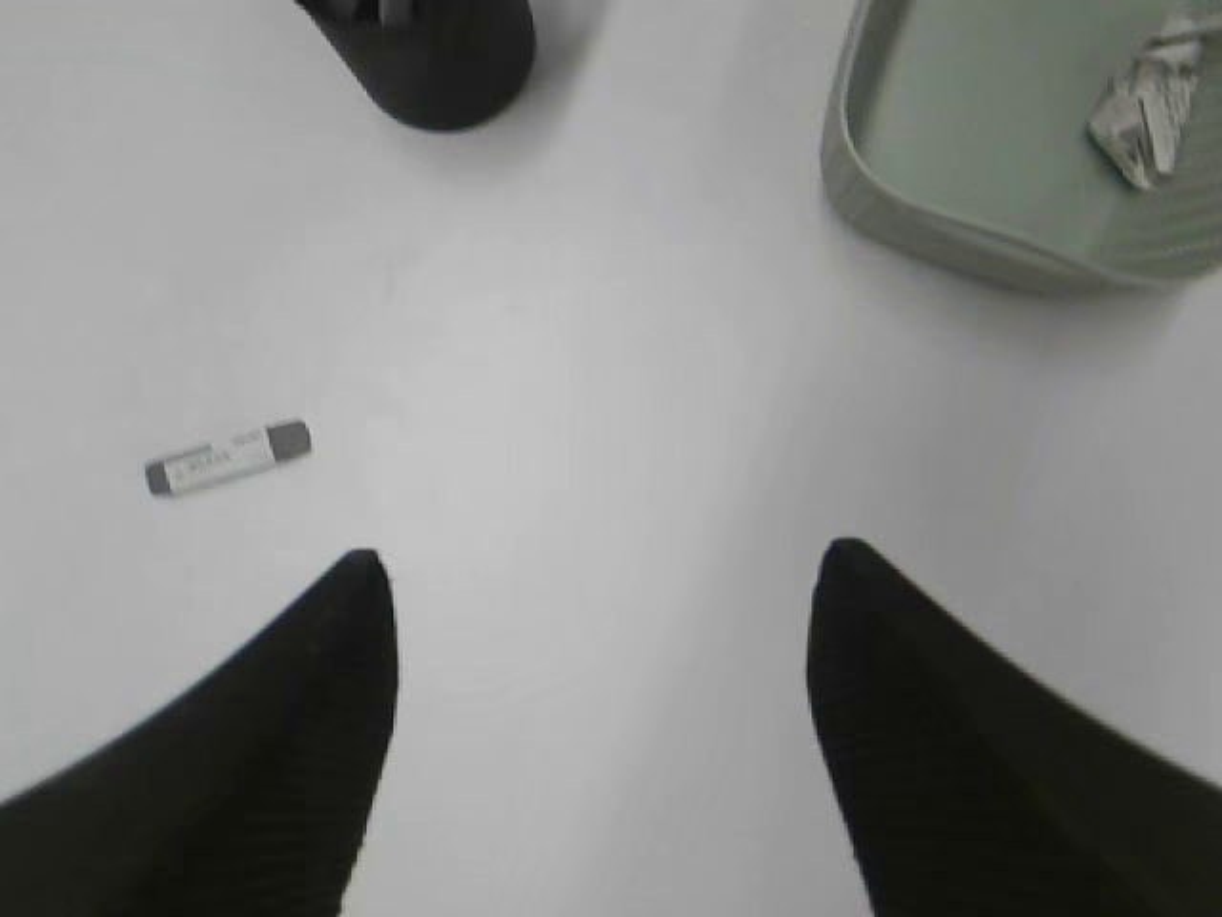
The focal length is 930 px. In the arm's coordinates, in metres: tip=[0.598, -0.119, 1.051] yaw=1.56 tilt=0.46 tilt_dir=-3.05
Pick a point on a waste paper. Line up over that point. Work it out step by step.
Waste paper: at (1142, 111)
Where the gripper would land: (629, 505)
Error right in the image ≈ 0.202 m
Error up in the image ≈ 0.154 m
Image right, in the arm's axes = (cos(yaw), sin(yaw)) = (cos(1.56), sin(1.56)) = (0.011, 1.000)
Image up, in the arm's axes = (-sin(yaw), cos(yaw)) = (-1.000, 0.011)
Move = error right × image right + error up × image up = 0.202 × (0.011, 1.000) + 0.154 × (-1.000, 0.011) = (-0.152, 0.204) m
Target = tip + move = (0.598, -0.119) + (-0.152, 0.204) = (0.446, 0.085) m
Distance to move = √((-0.152)² + 0.204²) = 0.254 m
Already lined up (within 0.02 m)? 0.254 ≥ 0.02, so no
